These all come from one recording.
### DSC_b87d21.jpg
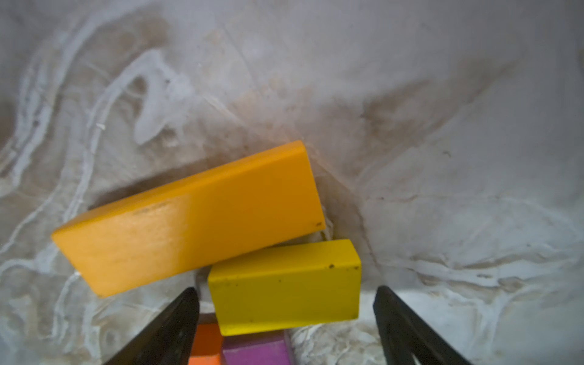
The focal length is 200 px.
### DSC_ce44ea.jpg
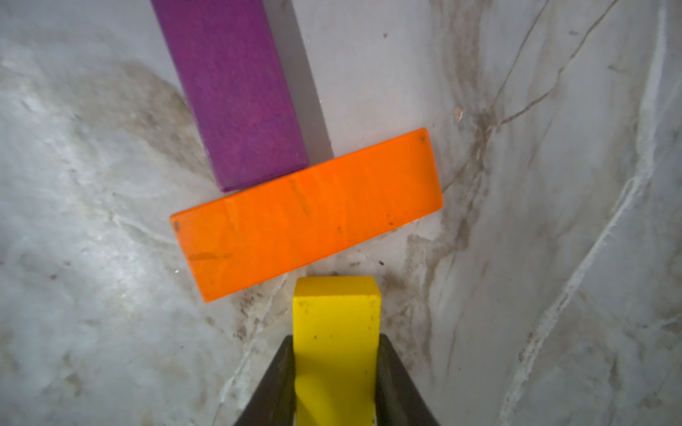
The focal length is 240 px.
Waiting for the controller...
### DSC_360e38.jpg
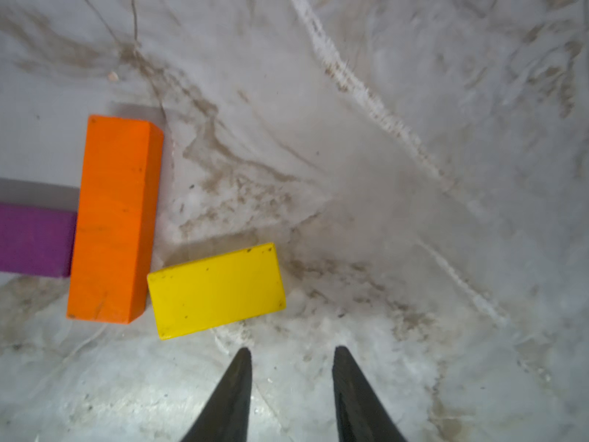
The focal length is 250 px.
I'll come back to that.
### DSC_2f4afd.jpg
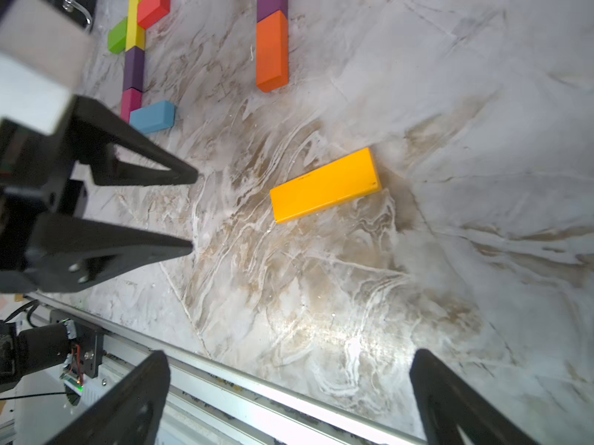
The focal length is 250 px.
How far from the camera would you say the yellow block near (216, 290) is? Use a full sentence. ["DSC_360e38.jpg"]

The range from the camera to the yellow block near (216, 290) is 0.117 metres.

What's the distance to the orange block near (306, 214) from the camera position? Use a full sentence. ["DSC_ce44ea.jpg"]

The range from the camera to the orange block near (306, 214) is 0.079 metres.

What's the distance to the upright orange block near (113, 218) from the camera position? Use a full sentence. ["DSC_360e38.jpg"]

The distance from the camera to the upright orange block near (113, 218) comes out to 0.114 metres.

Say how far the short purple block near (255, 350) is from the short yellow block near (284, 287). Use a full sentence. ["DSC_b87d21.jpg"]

The straight-line distance between the short purple block near (255, 350) and the short yellow block near (284, 287) is 0.037 metres.

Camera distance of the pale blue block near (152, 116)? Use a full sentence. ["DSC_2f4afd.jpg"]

In camera coordinates, the pale blue block near (152, 116) has a depth of 0.326 metres.

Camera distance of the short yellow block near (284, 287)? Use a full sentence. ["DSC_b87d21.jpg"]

The image puts the short yellow block near (284, 287) at a depth of 0.084 metres.

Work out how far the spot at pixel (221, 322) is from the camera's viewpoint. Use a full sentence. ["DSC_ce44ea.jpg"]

Measured from the camera, the spot at pixel (221, 322) is 0.093 metres away.

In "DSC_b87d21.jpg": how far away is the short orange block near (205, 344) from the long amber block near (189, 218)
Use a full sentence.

The segment joining the long amber block near (189, 218) and the short orange block near (205, 344) has a length of 0.066 metres.

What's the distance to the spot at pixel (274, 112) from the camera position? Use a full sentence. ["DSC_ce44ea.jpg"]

The distance between the lens and the spot at pixel (274, 112) is 0.073 metres.

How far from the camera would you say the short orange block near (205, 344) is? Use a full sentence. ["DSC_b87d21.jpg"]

Along the camera's viewing axis, the short orange block near (205, 344) is 0.096 metres out.

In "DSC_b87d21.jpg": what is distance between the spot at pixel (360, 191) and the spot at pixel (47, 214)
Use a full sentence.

Measured point to point, the spot at pixel (360, 191) and the spot at pixel (47, 214) are 0.127 metres apart.

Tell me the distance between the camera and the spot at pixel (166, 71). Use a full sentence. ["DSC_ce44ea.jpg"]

The distance between the lens and the spot at pixel (166, 71) is 0.078 metres.

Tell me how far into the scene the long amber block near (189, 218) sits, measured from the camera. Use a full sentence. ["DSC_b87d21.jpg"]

The estimated depth of the long amber block near (189, 218) from the camera is 0.069 metres.

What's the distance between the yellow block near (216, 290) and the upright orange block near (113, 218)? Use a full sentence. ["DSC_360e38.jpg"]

The distance of the yellow block near (216, 290) from the upright orange block near (113, 218) is about 0.056 metres.

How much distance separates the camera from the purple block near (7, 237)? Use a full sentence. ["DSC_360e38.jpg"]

Measured from the camera, the purple block near (7, 237) is 0.110 metres away.

